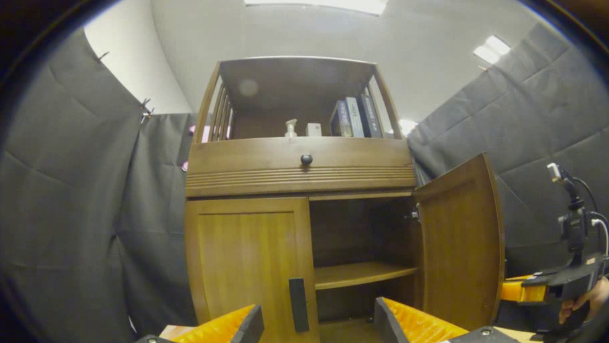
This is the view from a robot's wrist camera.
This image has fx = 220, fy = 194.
- the cabinet near (298, 176) or point (342, 215) farther away: point (342, 215)
- point (151, 148) or point (281, 192) farther away: point (151, 148)
- point (323, 186) or point (285, 66) farther away: point (285, 66)
- point (294, 79) or point (317, 106) farther away: point (317, 106)
- point (317, 106) → the cabinet near (298, 176) length: 64.7 cm
- 3D distance between point (294, 79) and point (151, 148): 91.4 cm
